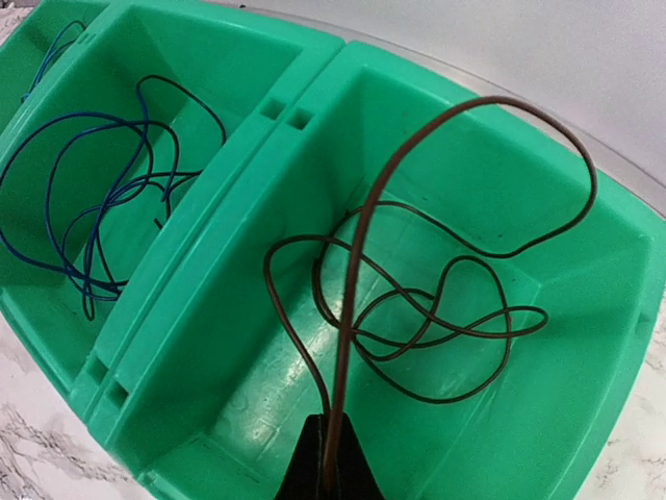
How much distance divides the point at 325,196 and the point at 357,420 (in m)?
0.095

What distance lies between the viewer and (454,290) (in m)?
0.152

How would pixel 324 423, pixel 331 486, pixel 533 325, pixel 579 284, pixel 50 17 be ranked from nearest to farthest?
pixel 331 486 → pixel 324 423 → pixel 579 284 → pixel 533 325 → pixel 50 17

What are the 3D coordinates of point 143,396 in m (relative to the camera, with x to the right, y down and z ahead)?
(-0.048, 0.039, 0.081)

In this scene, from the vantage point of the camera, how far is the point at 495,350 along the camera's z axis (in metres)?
0.143

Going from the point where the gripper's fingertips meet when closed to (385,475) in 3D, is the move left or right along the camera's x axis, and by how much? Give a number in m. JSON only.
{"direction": "right", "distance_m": 0.026}

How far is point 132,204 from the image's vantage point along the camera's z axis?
0.182 m

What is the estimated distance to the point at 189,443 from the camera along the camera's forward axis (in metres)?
0.133

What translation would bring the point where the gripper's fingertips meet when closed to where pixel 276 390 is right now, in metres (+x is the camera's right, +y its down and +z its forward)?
(-0.022, 0.011, 0.056)

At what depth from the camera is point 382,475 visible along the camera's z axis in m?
0.134

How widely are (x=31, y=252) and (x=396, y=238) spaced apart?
18.7 cm

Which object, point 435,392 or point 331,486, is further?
point 435,392

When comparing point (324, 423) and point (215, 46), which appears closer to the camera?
point (324, 423)

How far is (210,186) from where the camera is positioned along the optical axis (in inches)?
3.59

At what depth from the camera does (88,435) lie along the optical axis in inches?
6.03

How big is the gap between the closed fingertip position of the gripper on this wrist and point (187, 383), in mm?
47

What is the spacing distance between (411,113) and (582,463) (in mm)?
109

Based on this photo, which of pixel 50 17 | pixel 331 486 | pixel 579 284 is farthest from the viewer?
pixel 50 17

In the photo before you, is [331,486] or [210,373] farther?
[210,373]

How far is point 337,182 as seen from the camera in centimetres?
13.2

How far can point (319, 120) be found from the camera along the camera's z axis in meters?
0.093

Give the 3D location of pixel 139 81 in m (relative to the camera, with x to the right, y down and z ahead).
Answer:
(-0.091, -0.082, 0.149)

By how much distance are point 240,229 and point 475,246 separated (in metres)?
0.111

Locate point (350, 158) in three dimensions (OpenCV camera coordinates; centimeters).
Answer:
(1.0, -3.3, 13.0)

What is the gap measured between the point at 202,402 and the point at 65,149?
0.116 m

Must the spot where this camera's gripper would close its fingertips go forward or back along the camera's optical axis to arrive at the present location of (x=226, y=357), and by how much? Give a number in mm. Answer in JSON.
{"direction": "forward", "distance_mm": 31}

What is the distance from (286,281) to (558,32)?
18.3 centimetres
